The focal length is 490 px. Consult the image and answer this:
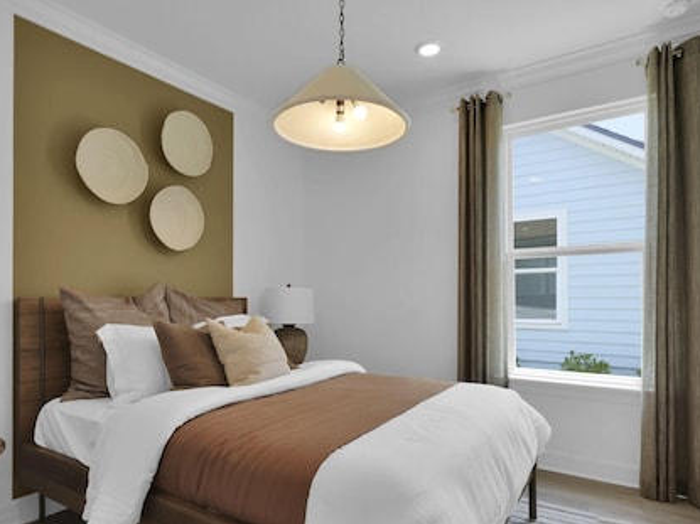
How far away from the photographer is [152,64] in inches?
129

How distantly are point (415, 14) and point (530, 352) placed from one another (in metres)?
2.41

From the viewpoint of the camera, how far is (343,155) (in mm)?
4390

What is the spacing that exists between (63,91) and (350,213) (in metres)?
2.34

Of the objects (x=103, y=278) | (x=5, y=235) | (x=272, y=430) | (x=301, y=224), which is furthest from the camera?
(x=301, y=224)

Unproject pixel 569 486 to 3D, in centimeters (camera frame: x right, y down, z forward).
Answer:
(137, 142, 307)

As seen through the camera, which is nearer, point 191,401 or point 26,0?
point 191,401

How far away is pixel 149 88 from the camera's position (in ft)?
10.7

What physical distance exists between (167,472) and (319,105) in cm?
172

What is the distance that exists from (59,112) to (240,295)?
1.80 meters

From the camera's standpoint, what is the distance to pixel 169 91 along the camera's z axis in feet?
11.2

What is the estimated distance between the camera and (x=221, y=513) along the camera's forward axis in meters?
1.63

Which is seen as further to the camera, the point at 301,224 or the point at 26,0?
the point at 301,224

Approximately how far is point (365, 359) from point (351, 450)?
2.67 meters

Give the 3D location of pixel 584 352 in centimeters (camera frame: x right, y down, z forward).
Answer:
(162, 65, 348)

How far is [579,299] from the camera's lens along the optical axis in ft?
11.5

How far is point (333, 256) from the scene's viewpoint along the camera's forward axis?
14.4 feet

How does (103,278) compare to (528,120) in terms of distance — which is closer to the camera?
(103,278)

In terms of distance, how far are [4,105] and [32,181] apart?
39 centimetres

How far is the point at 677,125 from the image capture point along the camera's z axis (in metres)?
3.06

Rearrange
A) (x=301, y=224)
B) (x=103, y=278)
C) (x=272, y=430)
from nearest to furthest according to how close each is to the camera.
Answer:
(x=272, y=430) → (x=103, y=278) → (x=301, y=224)

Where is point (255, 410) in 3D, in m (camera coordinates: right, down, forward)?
(-0.41, 0.64, 2.02)

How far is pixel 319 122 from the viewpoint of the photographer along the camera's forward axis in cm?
235
